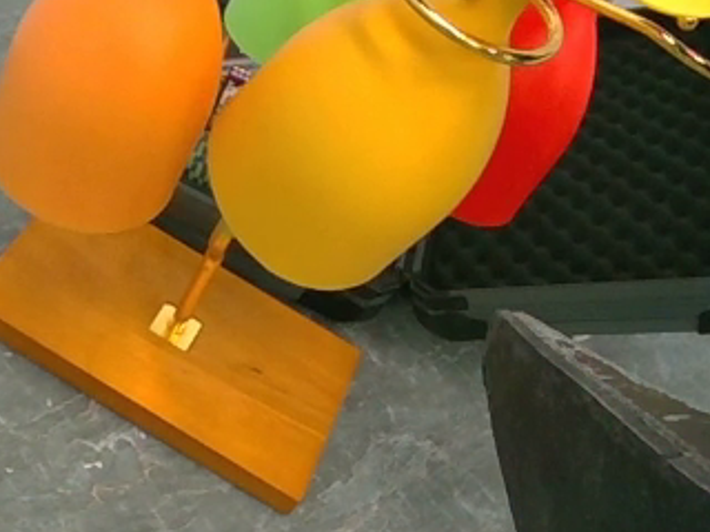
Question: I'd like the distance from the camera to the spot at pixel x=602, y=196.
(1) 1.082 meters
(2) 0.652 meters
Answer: 2

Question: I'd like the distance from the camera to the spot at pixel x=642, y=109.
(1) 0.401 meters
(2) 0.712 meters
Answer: 2

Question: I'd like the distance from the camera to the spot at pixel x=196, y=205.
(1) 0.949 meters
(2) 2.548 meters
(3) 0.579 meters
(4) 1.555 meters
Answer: 3

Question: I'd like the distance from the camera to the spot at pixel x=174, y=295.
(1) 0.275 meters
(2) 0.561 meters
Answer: 2

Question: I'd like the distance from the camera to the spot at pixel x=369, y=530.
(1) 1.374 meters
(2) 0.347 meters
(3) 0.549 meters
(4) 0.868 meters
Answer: 3

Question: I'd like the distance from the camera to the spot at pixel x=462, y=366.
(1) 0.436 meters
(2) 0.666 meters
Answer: 2

